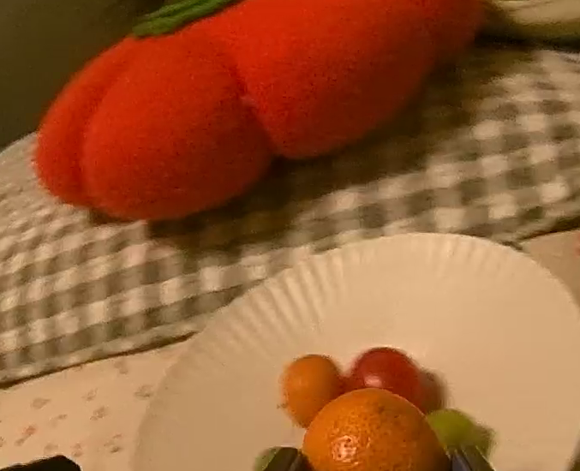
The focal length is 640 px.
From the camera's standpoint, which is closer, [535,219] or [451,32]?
[535,219]

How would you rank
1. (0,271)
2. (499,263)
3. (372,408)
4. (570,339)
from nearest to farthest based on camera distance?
(372,408), (570,339), (499,263), (0,271)

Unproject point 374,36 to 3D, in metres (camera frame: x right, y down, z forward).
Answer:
(0.047, -0.119, 0.365)

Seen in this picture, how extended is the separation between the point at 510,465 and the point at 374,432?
11.3cm

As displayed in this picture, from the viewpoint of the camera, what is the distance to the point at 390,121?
1.392 ft

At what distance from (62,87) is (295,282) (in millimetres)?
728

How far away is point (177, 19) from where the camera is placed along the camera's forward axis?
44.9 centimetres

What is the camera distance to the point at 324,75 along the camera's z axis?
1.193ft

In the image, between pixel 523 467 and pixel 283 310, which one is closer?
pixel 523 467

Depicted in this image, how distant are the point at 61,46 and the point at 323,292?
0.76 meters

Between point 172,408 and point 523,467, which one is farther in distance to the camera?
point 172,408

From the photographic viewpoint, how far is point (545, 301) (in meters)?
0.26

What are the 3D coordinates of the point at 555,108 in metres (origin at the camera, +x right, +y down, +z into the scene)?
(0.168, -0.086, 0.383)

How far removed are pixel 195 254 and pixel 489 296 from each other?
205 mm

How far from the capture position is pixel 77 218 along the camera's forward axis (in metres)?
0.50

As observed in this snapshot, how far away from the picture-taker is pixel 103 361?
0.43 meters

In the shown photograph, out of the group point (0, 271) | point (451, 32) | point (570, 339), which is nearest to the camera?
point (570, 339)

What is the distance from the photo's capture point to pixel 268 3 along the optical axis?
398mm

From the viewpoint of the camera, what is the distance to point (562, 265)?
0.995 feet

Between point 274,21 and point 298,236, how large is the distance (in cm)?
13.5

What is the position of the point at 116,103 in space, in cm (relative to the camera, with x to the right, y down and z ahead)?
(-11.4, -8.8, 40.4)

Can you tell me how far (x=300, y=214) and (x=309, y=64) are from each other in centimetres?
9.5

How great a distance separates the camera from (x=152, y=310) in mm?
416
